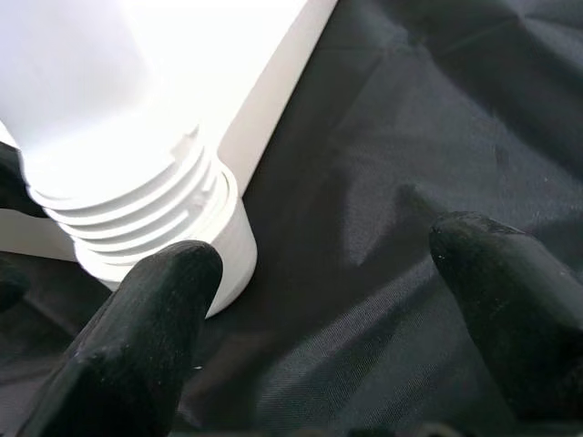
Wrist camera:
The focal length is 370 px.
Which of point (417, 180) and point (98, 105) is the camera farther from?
point (417, 180)
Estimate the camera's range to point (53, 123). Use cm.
9.1
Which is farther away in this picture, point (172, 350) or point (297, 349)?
point (297, 349)
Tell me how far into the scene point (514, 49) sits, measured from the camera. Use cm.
24.0
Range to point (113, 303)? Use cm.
6.9
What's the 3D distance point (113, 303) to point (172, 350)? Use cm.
1.4
